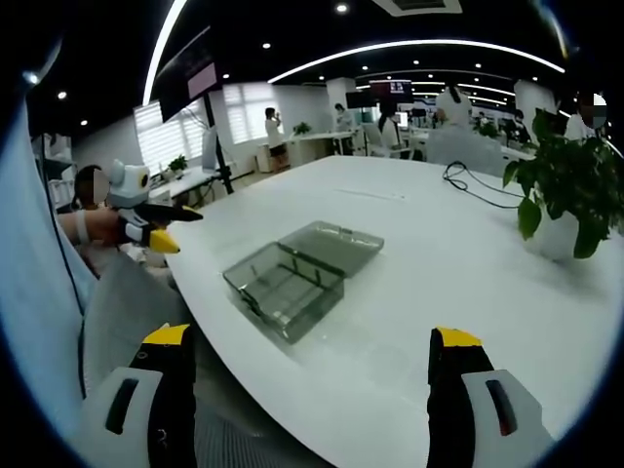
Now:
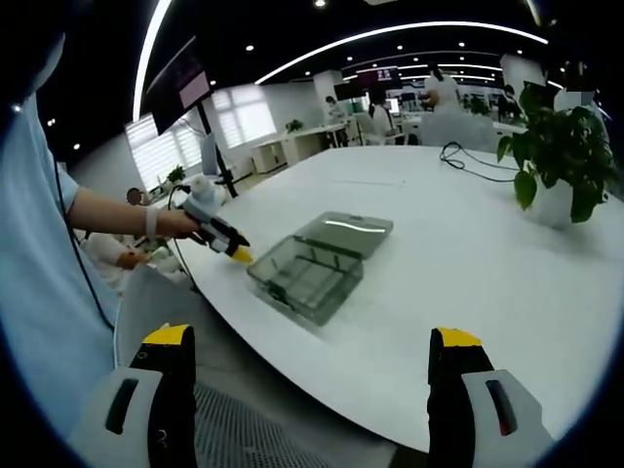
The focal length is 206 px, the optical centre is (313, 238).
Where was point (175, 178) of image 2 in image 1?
[177, 168]
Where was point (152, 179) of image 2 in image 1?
[154, 166]
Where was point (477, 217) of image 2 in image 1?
[475, 243]
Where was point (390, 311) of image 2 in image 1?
[368, 338]
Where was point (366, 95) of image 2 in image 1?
[376, 105]
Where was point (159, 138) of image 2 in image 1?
[166, 126]
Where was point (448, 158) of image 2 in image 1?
[452, 178]
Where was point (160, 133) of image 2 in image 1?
[165, 120]
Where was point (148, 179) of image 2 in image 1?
[150, 165]
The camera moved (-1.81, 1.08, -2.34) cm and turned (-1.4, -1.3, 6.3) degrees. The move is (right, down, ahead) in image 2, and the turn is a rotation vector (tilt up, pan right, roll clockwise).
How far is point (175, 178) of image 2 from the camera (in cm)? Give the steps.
Same point in image 1: (177, 168)
Lens distortion: too large to triangulate
Depth ~ 270.3 cm
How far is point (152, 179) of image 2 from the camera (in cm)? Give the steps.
Same point in image 1: (154, 166)
Lens distortion: too large to triangulate
Depth ~ 332.6 cm
